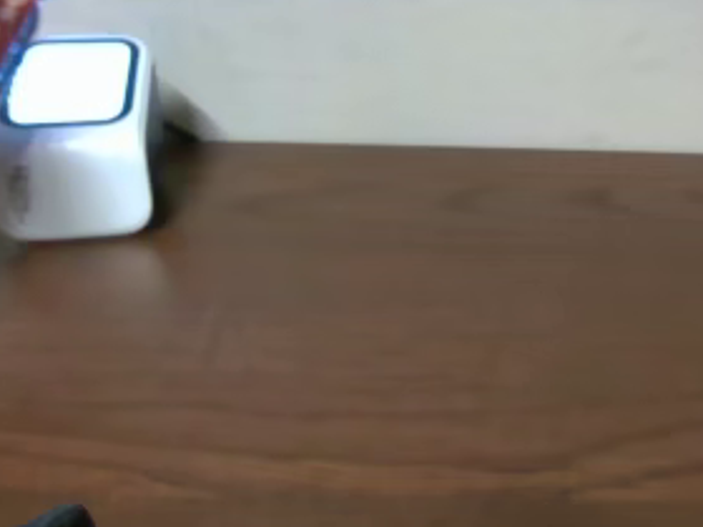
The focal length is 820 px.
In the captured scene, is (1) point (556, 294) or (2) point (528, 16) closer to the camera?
(1) point (556, 294)

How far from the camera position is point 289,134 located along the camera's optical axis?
0.630 m

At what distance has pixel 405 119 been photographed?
23.95 inches

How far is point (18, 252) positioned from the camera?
0.507 metres

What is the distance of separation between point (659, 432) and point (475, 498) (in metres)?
0.088

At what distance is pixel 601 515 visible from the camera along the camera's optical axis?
298 mm

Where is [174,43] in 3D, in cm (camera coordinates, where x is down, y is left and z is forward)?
(-15.6, 12.1, 61.0)

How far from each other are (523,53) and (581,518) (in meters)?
0.367

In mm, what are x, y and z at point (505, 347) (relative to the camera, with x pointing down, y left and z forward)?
(41, -77, 393)

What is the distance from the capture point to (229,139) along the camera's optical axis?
63.8cm

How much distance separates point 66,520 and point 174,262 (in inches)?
15.61

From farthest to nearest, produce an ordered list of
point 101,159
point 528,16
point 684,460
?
1. point 528,16
2. point 101,159
3. point 684,460

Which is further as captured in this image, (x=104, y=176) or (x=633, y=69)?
(x=633, y=69)

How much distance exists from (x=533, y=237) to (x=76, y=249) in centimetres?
26.7

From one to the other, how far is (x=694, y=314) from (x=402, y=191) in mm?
216

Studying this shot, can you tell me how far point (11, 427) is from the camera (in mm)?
373

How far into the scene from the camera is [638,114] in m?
0.574

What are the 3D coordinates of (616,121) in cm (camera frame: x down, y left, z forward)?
(-10.6, -19.6, 58.1)

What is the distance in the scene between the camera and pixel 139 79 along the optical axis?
51.6 centimetres

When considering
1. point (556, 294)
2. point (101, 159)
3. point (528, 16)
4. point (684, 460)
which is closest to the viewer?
point (684, 460)

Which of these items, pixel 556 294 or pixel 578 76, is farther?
pixel 578 76

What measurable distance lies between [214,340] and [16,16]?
7.87 inches

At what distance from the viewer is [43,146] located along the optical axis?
19.19 inches
